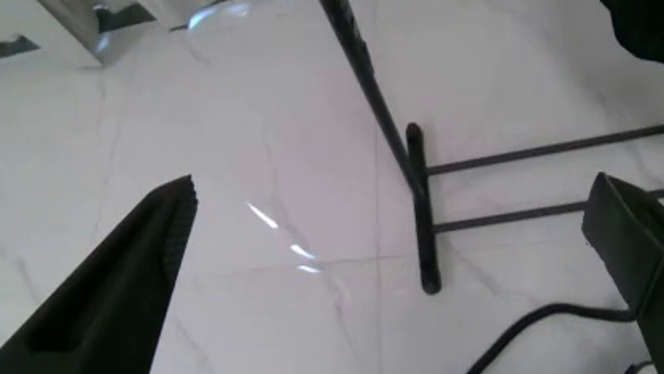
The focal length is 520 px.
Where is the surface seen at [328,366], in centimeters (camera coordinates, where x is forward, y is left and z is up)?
(107.5, 0.4, -37.9)

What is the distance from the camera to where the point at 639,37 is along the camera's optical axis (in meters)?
0.735

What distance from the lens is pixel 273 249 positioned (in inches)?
48.97

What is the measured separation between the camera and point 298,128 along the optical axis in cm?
137.8

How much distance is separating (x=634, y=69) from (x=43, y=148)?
166.9 cm

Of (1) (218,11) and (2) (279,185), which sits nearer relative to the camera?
(2) (279,185)

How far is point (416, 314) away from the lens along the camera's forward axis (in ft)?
3.494

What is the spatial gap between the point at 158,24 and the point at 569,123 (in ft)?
4.274

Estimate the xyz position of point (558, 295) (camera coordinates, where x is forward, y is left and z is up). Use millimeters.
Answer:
(991, -446, -214)

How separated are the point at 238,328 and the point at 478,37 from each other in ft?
3.062

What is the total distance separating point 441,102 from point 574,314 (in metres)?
0.582

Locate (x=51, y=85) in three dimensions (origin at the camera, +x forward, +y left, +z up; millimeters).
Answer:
(1767, 931, 339)

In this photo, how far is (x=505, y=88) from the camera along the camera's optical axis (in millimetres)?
1240

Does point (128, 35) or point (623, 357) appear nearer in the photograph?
point (623, 357)

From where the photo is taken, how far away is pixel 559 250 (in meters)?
1.029

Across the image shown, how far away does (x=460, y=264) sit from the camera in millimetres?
1082

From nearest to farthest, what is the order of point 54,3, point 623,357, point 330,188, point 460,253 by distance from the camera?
point 623,357 < point 460,253 < point 330,188 < point 54,3

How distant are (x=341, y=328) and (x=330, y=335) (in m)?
0.028

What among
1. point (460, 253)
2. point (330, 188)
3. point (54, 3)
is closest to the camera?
point (460, 253)

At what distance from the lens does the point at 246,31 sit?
1598 millimetres

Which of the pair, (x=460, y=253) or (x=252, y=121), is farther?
(x=252, y=121)

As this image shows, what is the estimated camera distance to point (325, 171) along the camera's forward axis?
1.294 meters

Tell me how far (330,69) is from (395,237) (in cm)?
53.7
